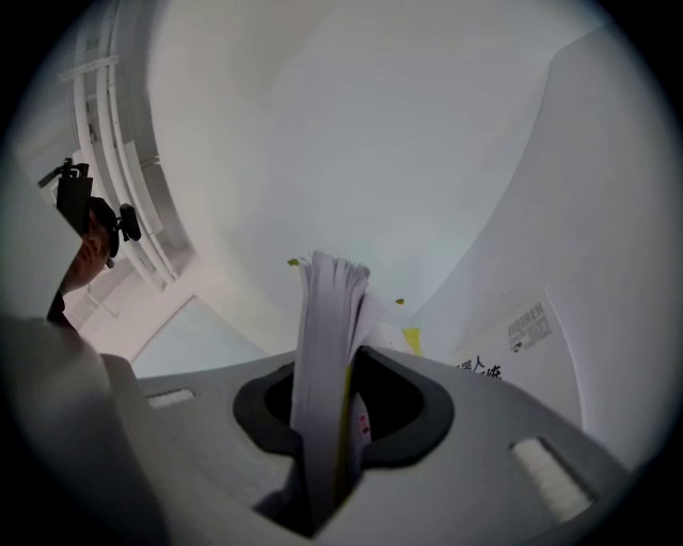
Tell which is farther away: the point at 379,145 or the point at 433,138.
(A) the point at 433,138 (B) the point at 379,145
(B) the point at 379,145
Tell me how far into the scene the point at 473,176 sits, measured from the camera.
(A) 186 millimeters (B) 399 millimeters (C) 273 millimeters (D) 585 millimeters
(C) 273 millimeters
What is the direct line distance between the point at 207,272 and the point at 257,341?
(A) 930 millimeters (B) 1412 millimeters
(A) 930 millimeters
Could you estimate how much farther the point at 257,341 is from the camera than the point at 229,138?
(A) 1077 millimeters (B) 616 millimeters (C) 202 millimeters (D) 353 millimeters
(B) 616 millimeters
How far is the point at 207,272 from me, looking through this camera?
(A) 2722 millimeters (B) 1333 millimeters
(B) 1333 millimeters
